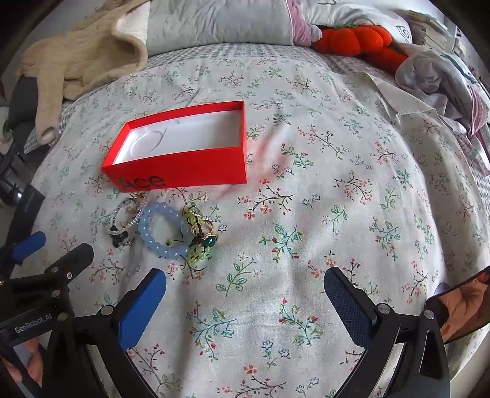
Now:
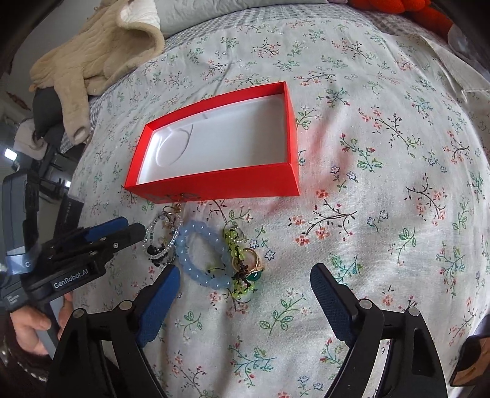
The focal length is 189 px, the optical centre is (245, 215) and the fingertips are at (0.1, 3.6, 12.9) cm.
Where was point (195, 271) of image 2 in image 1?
[155, 244]
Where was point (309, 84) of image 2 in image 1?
[261, 109]
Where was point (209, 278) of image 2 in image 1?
[168, 248]
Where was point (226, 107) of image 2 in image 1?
[196, 116]
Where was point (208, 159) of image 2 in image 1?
[177, 150]
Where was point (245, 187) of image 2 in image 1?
[204, 175]
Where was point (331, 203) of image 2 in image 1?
[272, 187]
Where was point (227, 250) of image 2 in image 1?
[186, 222]
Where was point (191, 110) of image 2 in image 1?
[167, 116]
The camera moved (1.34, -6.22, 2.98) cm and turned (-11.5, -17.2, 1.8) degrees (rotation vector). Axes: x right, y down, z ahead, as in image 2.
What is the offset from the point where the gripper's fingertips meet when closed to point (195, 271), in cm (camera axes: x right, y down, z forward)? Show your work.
Same point in image 1: (155, 244)
Lens distortion: small
Corrected for the turn = (155, 244) rotated by (11.5, 17.2, -1.8) degrees = (219, 206)
Shift in y = 206 - 271 = -65 px
Pixels from centre = 206 - 215 = -9 px
Depth = (focal length * move down - pixels from centre * move ahead) / shift = (189 * (-6.22) - (-9) * 2.98) / (-65) = (-1175.58 - (-26.82)) / (-65) = -1148.76 / (-65) = 17.7 cm
Right of the camera ~ -5.0 cm
Down from the camera ~ 5.5 cm
From the fingertips = (right, down, depth) - fingertips = (-5.0, 5.5, 17.7) - (0.1, 3.6, 12.9) = (-5.1, 1.9, 4.8) cm
Between the fingers? no
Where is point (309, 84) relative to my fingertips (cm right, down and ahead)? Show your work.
Same point in image 1: (261, 109)
Lens distortion: too large to triangulate
Estimated depth ~ 19.3 cm
Right of the camera ~ 8.3 cm
Down from the camera ~ -17.2 cm
From the fingertips = (right, down, depth) - fingertips = (8.3, -17.2, 19.3) - (0.1, 3.6, 12.9) = (8.2, -20.8, 6.4) cm
Between the fingers? no
